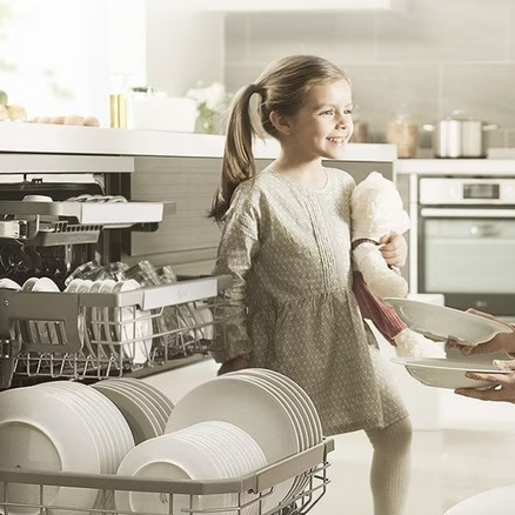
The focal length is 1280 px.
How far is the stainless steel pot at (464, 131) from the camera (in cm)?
594.1
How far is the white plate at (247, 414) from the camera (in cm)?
189.6
